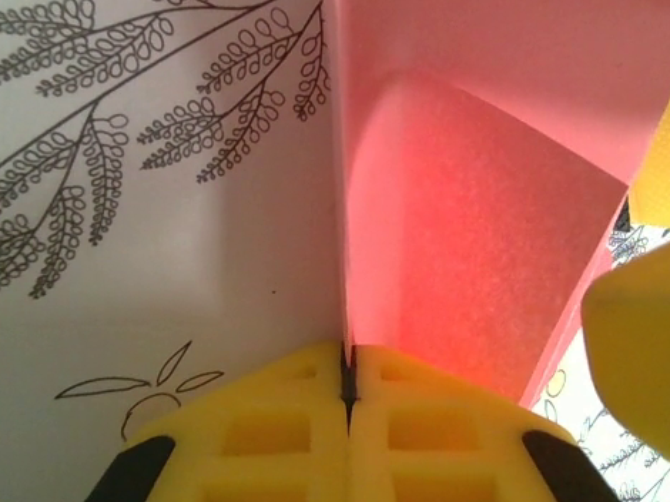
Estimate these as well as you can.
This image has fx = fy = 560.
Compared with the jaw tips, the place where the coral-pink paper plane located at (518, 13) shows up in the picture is higher.
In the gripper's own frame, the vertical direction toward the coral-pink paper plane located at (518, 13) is up.
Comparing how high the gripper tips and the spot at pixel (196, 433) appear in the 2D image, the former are higher.
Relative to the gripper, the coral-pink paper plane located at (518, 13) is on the right.
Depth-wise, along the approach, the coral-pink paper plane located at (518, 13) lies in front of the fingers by 32 millimeters.
